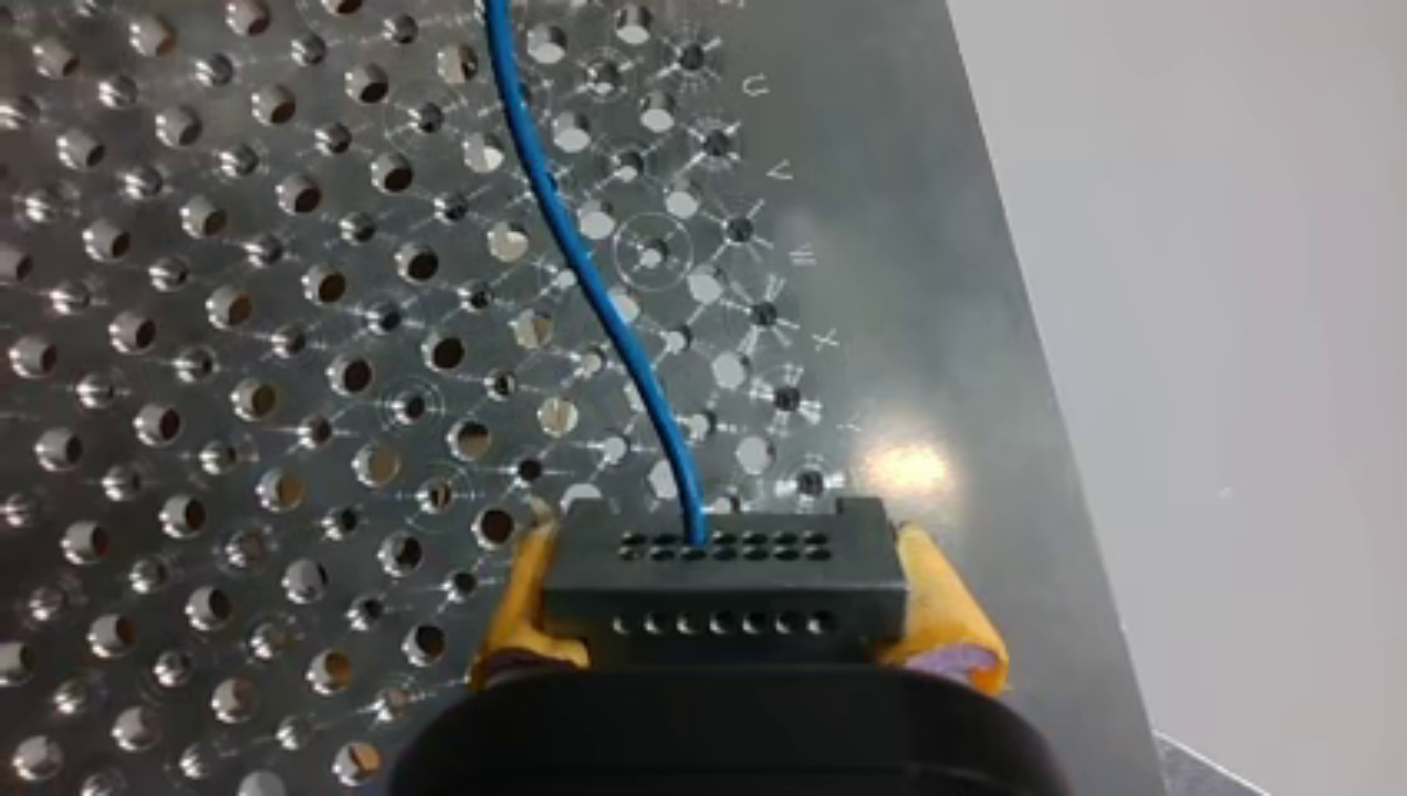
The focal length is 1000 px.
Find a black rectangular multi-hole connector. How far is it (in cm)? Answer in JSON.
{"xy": [788, 592], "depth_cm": 10.9}
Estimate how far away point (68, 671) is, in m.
0.206
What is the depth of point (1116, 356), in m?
0.239
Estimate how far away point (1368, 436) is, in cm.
24.7
